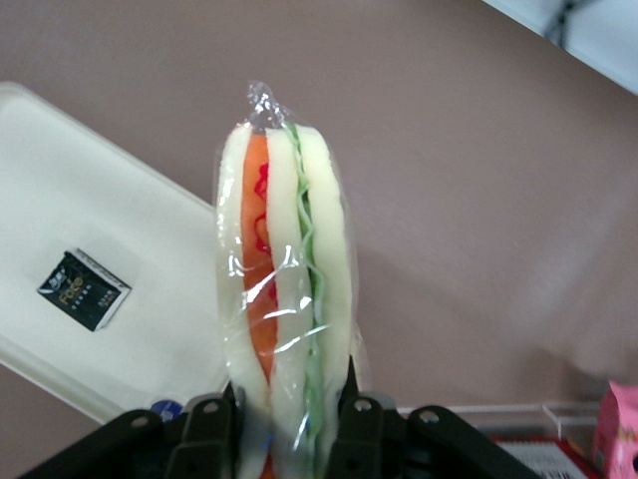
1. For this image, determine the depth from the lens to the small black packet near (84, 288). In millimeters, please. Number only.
392
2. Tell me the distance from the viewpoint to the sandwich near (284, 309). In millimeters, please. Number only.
128
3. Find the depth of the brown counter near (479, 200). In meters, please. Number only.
0.413
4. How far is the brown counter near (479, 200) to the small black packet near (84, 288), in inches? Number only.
16.8
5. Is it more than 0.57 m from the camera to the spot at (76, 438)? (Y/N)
N
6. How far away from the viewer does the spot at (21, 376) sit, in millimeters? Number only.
425
